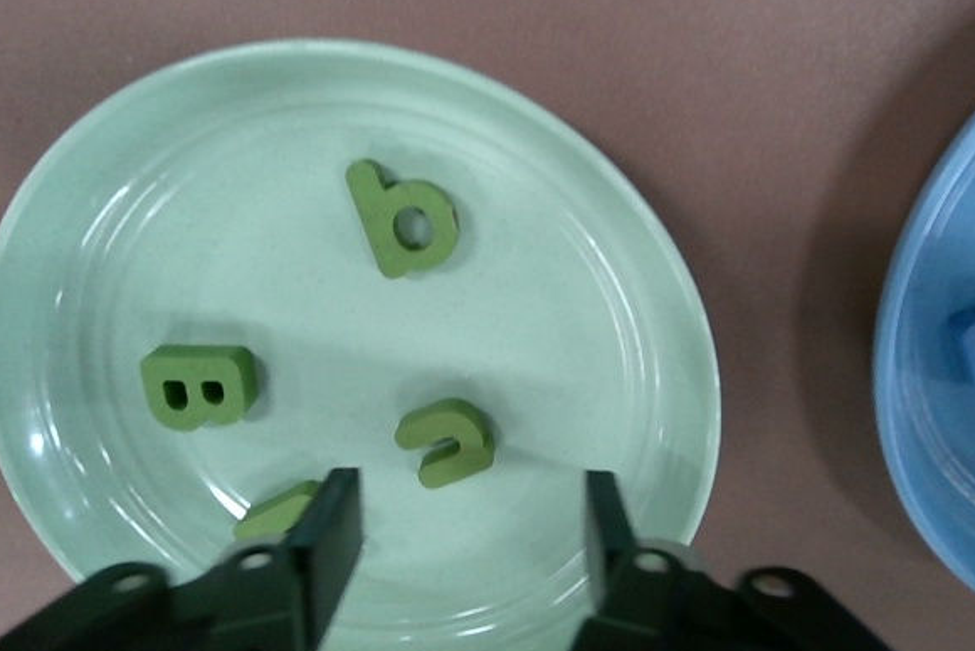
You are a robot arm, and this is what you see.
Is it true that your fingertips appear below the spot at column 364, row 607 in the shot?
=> No.
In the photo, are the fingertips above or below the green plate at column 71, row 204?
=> The fingertips appear below the green plate at column 71, row 204 in the photo.
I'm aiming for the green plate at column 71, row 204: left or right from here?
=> Left, no doubt.
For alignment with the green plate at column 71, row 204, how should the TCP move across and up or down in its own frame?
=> It's 10.1 cm left and 8.1 cm up in the gripper's frame.
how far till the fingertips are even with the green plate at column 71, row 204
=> Around 0.7 cm forward.
